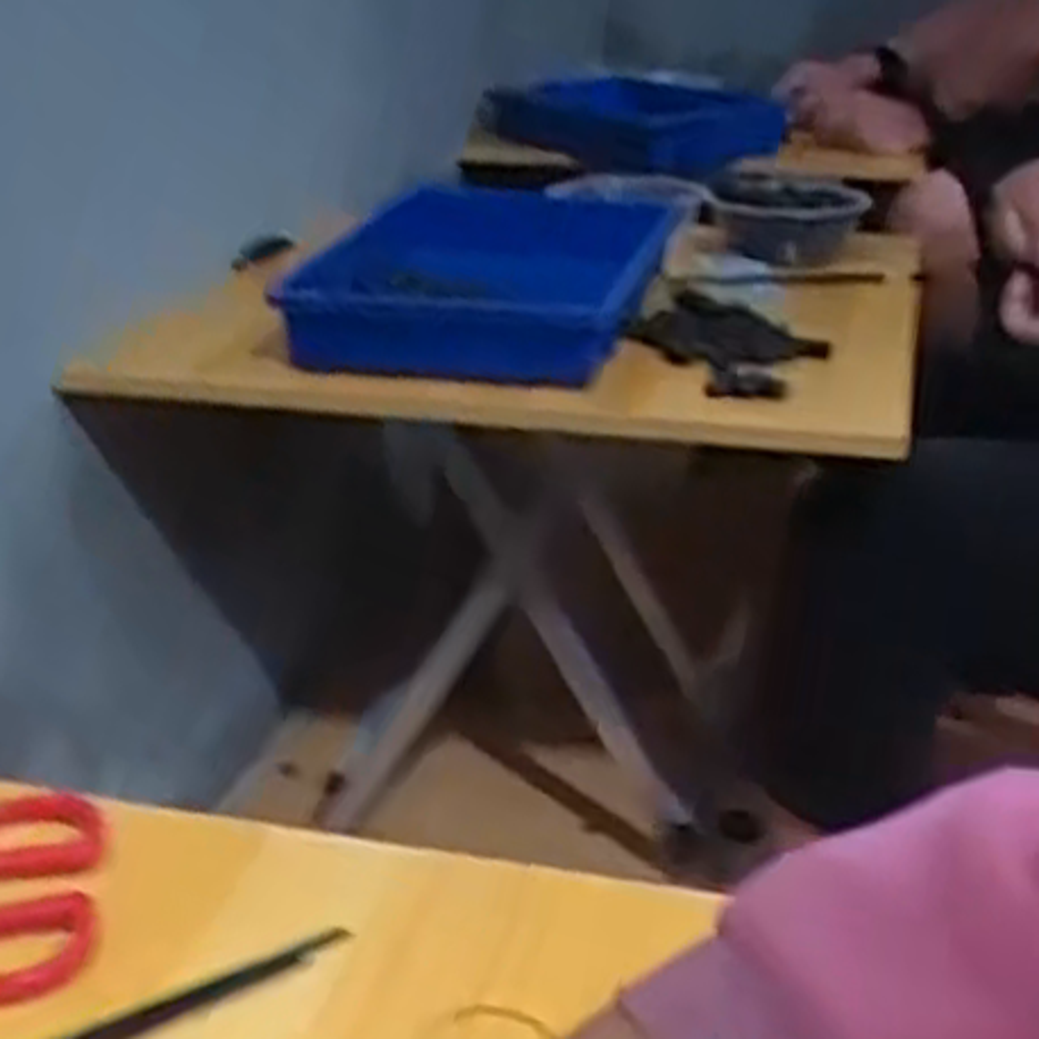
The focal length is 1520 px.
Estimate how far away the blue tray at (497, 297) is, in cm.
120.7
